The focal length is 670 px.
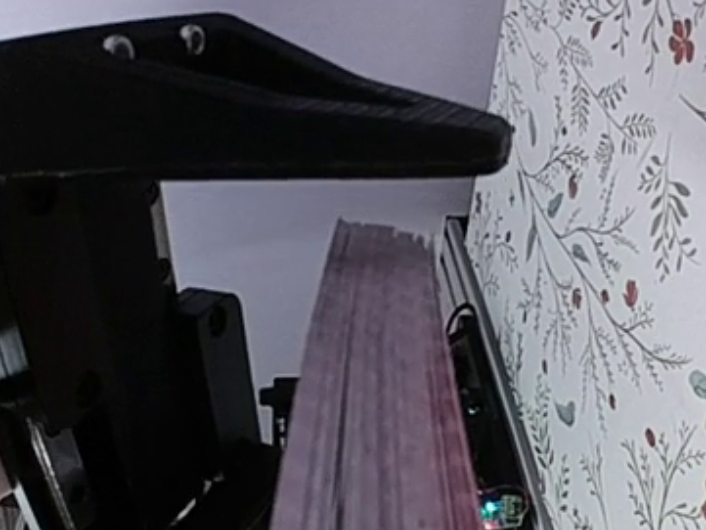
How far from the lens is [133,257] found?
142 mm

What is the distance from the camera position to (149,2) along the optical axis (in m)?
0.480

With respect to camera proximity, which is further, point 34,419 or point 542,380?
point 542,380

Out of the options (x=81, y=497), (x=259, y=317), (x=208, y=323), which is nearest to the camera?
(x=81, y=497)

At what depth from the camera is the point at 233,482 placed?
6.74 inches

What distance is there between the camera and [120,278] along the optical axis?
138 millimetres

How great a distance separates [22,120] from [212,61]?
4.4 centimetres

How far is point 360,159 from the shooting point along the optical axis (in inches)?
3.52

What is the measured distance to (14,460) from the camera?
4.95 inches

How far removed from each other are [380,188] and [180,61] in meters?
0.469

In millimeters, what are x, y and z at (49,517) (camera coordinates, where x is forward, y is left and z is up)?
(135, 70, -57)

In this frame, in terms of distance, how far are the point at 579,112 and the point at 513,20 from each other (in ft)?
0.437

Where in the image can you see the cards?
(386,527)

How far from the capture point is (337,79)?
11.2 centimetres

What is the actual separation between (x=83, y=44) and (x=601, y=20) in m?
0.257

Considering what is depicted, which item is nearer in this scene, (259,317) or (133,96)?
(133,96)

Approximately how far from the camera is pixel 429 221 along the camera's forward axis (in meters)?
0.608

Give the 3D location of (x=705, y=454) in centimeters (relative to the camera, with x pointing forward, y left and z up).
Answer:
(19.8, -11.9, -6.4)
